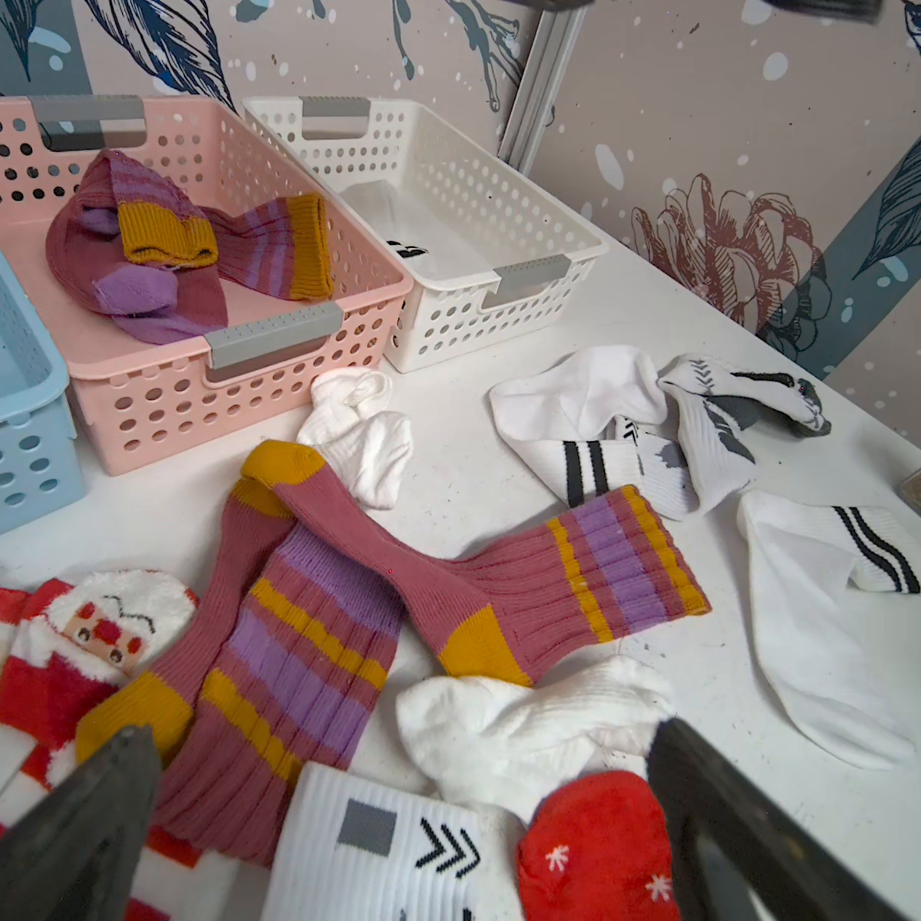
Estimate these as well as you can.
Query: For the red sock near (595, 846) to stay on its side of the gripper but get farther away, must it move left or right in the camera's view?
a. left
b. right
Result: b
Query: Seen from the camera, to align the gripper with the red sock near (595, 846), should I move the red sock near (595, 846) right or left?
a. right
b. left
Result: b
